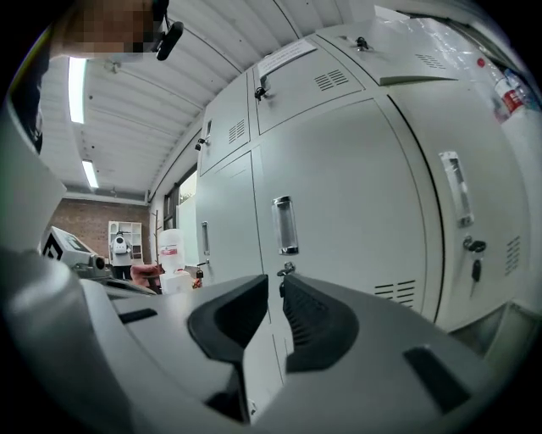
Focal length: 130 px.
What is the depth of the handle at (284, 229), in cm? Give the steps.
Actual size: about 11.2 cm
Edges: (280, 197), (288, 254)
Size in the image = sqrt((288 - 280)^2 + (254 - 197)^2) = 58 px
Depth = focal length * actual size / size in the image = 130 * 11.2 / 58 = 25.1 cm
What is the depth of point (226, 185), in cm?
34.4
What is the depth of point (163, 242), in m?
1.119
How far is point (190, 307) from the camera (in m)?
0.046
